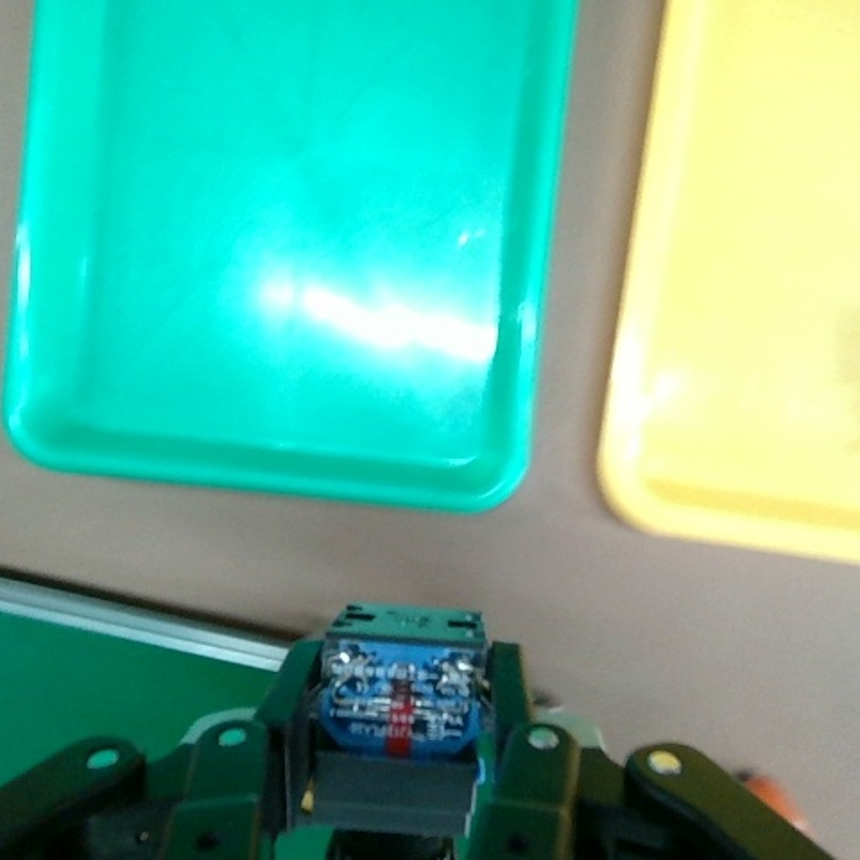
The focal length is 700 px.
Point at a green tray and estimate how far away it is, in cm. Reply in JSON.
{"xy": [291, 197], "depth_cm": 35.2}
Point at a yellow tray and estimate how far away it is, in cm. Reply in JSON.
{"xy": [832, 187], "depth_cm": 36.0}
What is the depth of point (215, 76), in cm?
34.8
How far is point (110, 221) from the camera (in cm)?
34.9
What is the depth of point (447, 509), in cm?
33.7
